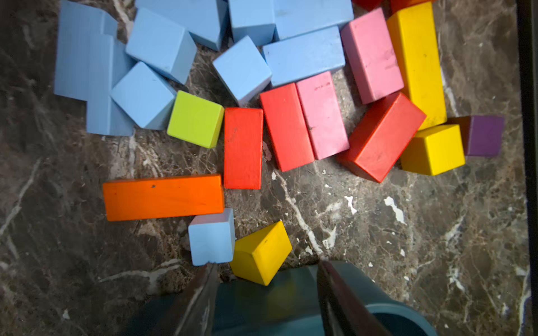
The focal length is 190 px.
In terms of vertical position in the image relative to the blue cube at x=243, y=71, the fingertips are further down.
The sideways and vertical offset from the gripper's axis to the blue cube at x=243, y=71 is 1.4 cm to the left and 8.2 cm up.
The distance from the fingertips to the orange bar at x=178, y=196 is 9.0 cm.
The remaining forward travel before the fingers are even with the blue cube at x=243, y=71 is 8.0 cm.
